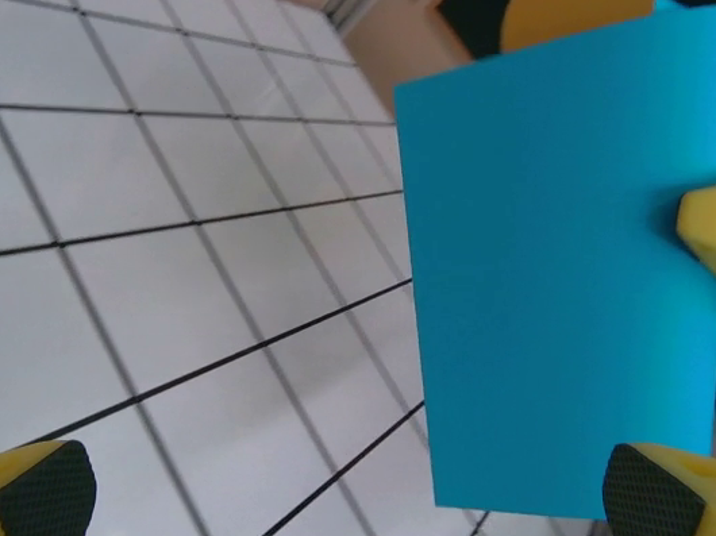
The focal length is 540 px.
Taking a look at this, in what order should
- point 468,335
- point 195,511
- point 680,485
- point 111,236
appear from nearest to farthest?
point 680,485
point 468,335
point 195,511
point 111,236

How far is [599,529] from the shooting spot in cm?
53.5

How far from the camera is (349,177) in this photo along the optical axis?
1.843 ft

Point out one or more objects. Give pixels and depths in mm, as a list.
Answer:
- paper [559, 270]: 212 mm

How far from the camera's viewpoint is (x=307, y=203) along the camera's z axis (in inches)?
19.14

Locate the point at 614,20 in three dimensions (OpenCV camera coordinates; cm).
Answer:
(30.6, -29.6, 64.7)

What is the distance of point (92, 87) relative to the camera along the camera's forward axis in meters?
0.378

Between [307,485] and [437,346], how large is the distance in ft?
0.495

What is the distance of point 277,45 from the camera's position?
608 mm

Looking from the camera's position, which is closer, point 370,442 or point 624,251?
point 624,251

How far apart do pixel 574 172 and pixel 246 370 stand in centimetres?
23.1

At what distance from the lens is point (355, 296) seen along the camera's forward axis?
1.522 ft

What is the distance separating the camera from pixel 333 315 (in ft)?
1.415

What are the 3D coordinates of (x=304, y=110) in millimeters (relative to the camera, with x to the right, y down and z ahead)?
(-58, -170, 574)

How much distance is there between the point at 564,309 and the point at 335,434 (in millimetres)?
207

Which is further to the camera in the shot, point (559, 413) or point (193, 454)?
point (193, 454)

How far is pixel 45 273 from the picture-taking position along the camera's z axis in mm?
284

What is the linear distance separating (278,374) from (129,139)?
19.8cm
